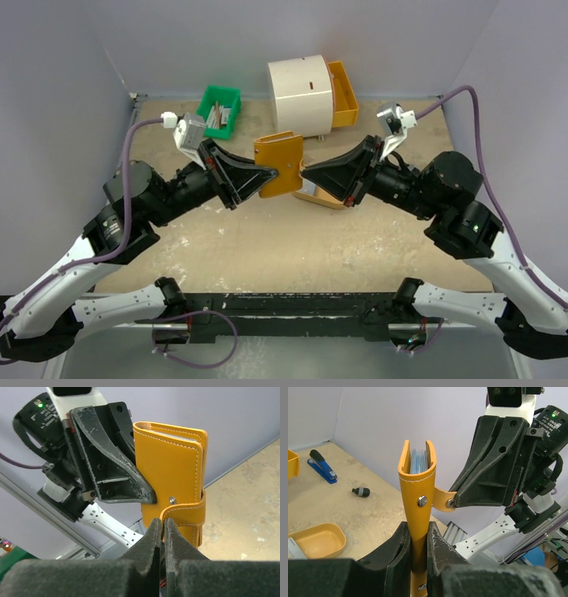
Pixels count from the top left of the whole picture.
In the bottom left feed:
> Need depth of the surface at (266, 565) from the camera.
Approx. 31 mm
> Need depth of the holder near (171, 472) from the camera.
Approx. 163 mm
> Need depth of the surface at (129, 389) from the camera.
Approx. 672 mm
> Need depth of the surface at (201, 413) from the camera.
Approx. 751 mm
